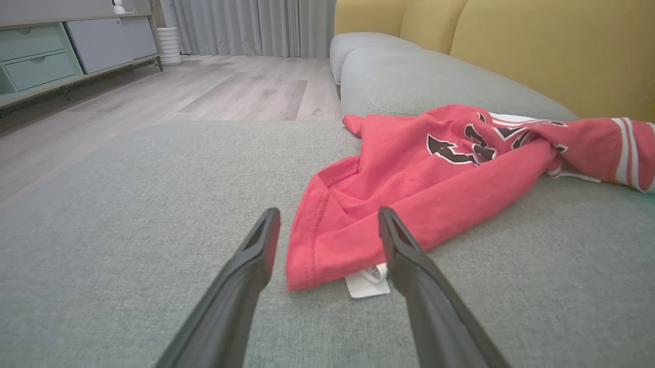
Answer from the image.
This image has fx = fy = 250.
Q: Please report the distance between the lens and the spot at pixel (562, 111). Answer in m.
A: roughly 0.59 metres
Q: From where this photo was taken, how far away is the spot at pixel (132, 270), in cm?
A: roughly 16 centimetres
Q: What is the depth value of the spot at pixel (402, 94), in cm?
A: roughly 62 centimetres
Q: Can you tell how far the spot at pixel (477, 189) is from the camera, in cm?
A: roughly 19 centimetres
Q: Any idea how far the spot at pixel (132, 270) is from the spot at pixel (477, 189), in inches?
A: roughly 10 inches
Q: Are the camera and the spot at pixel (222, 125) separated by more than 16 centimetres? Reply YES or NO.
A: YES
